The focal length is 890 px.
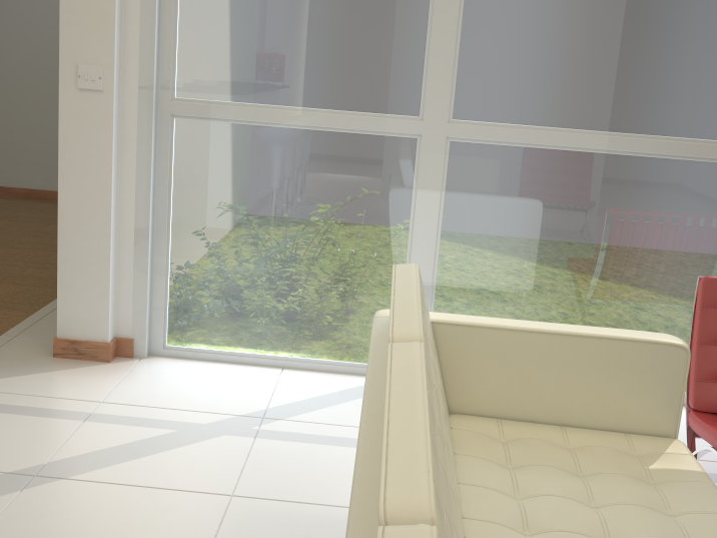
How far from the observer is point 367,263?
4270 millimetres

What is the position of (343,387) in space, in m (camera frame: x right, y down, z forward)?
(-0.07, 0.56, 4.20)

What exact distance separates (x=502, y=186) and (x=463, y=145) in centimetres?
27

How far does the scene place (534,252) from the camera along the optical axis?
166 inches

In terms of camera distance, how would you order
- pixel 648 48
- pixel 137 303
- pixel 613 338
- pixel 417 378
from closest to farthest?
pixel 417 378 → pixel 613 338 → pixel 648 48 → pixel 137 303

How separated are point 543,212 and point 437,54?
0.89 meters

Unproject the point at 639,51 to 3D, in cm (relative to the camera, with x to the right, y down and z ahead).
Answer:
(126, -98, 399)

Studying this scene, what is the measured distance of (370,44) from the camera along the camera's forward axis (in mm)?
4039

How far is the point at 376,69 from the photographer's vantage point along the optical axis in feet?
13.3

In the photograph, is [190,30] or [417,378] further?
[190,30]

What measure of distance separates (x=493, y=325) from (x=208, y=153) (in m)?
1.97

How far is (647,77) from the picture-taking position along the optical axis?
4.01 meters

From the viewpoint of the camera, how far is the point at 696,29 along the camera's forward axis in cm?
395

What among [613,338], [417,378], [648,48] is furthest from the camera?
[648,48]

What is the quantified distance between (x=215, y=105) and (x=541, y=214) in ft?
5.28

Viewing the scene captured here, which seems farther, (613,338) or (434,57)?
(434,57)

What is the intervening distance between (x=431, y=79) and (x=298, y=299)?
1.22 m

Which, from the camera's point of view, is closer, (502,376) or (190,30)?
(502,376)

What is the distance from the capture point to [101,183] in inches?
161

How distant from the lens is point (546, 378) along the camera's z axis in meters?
2.76

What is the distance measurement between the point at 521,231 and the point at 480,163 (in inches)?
14.9

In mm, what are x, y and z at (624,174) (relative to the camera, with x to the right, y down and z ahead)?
(1229, -436, 4110)

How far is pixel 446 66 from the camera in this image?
159 inches
